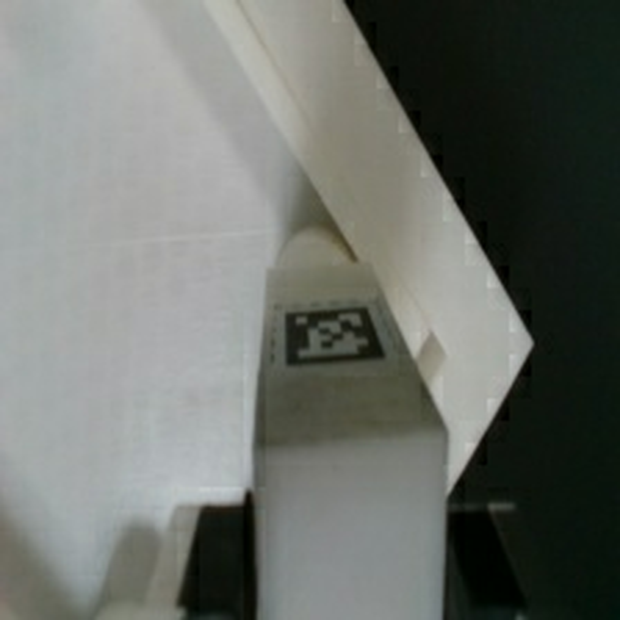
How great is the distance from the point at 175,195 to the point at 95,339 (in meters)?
0.043

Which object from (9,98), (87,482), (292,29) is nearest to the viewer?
(292,29)

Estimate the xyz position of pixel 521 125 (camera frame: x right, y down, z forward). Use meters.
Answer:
(0.073, -0.035, 0.154)

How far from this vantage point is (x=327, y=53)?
122mm

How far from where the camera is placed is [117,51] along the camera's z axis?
0.145 m

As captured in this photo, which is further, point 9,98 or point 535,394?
point 535,394

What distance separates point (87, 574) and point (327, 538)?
0.483 ft

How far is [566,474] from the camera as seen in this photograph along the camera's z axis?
17.3 cm

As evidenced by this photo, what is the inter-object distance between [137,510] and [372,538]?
132 mm

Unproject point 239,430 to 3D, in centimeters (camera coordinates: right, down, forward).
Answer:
(-2.8, 2.7, 16.5)

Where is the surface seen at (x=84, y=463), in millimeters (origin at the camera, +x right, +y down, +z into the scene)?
(-87, 34, 166)

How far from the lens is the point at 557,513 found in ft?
0.574

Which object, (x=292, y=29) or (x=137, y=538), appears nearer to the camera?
(x=292, y=29)

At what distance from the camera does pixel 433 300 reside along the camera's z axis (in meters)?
0.134

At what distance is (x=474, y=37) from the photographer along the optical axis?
0.150 m

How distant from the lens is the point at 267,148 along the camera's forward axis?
0.150m

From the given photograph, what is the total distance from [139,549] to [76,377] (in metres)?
0.044

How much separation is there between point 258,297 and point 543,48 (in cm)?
11.0

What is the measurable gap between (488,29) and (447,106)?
0.020 meters

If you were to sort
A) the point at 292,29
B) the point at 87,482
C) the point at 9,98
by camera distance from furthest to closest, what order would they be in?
the point at 87,482
the point at 9,98
the point at 292,29

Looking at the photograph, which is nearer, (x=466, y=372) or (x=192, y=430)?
(x=466, y=372)

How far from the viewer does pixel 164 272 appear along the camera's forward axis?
156mm

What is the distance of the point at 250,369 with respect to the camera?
0.162 m
